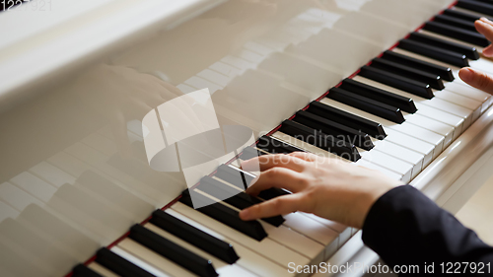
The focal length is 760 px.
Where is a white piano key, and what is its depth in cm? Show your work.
Pixel: (326, 154)
Endpoints: (272, 135), (411, 171)
Span in pixels = √((411 - 272)² + (171 - 135)²) = 144 px
Actual span ≈ 14.1 cm
Distance from the camera = focal length · actual span / span in pixels = 760 · 14.1 / 144 = 74.4 cm
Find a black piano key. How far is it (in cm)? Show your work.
Pixel: (194, 237)
Endpoints: (153, 215), (238, 258)
Span in pixels = √((238 - 153)² + (258 - 215)²) = 95 px
Actual span ≈ 8.5 cm
Distance from the camera = focal length · actual span / span in pixels = 760 · 8.5 / 95 = 68.0 cm
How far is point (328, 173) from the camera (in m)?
0.672
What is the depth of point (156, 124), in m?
0.665
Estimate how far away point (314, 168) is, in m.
0.685
